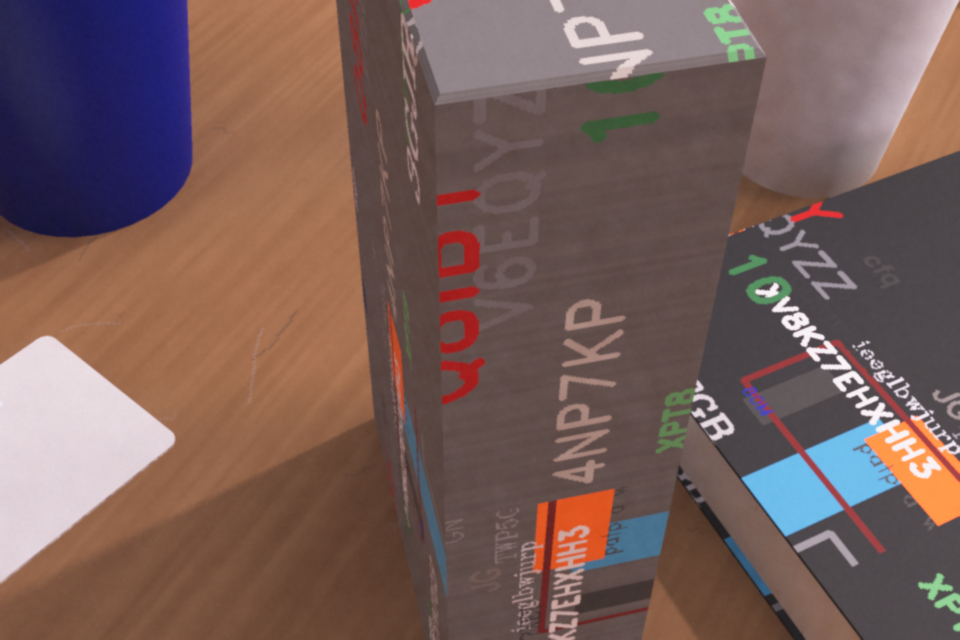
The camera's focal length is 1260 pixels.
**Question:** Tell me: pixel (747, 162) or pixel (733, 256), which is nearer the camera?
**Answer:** For pixel (747, 162) versus pixel (733, 256), closer to the camera is pixel (733, 256).

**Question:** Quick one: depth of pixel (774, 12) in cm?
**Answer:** The estimated depth of pixel (774, 12) from the camera is 33.1 cm.

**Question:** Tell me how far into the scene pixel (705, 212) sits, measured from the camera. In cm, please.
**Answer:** Seen from the camera, pixel (705, 212) lies at a depth of 15.9 cm.

